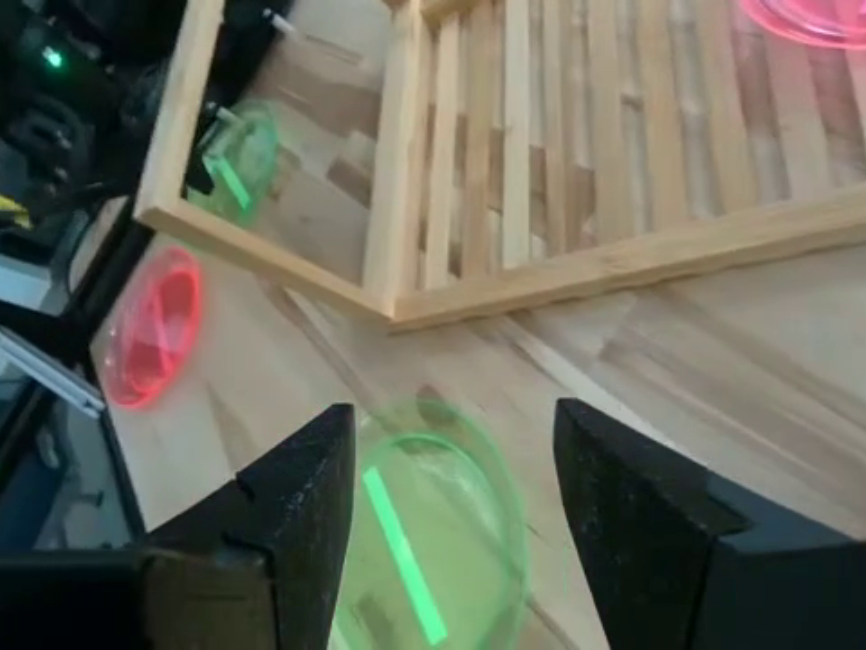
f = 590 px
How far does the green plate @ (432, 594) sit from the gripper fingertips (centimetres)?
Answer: 22.4 cm
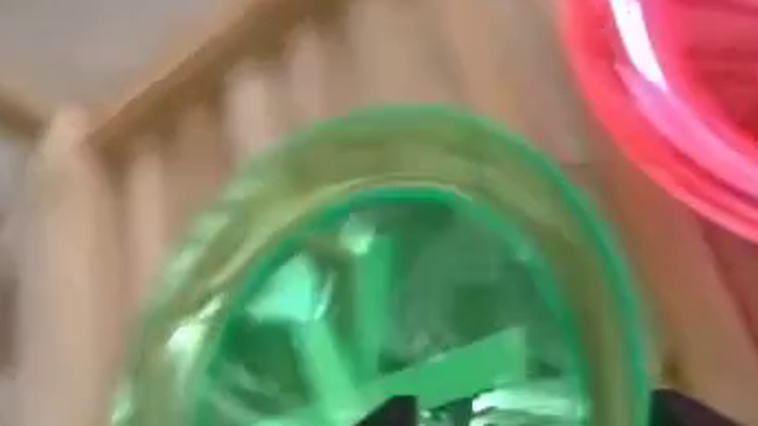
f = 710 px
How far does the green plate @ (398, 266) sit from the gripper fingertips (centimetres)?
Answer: 9.6 cm
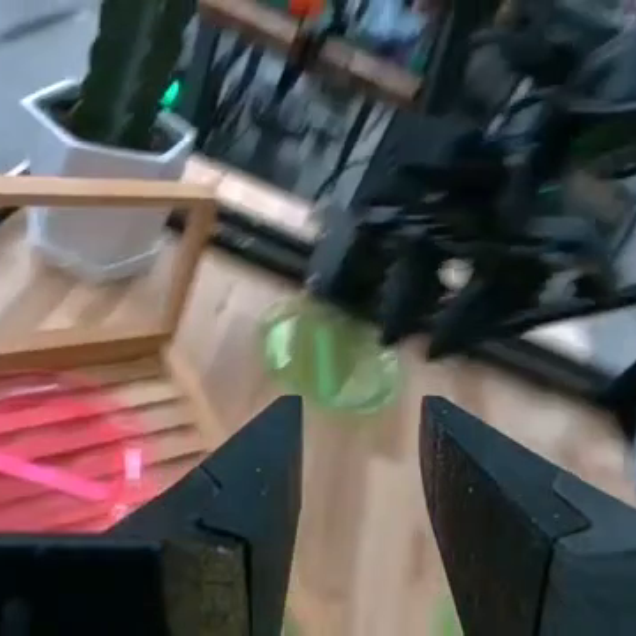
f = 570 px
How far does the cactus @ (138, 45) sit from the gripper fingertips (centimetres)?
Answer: 44.3 cm
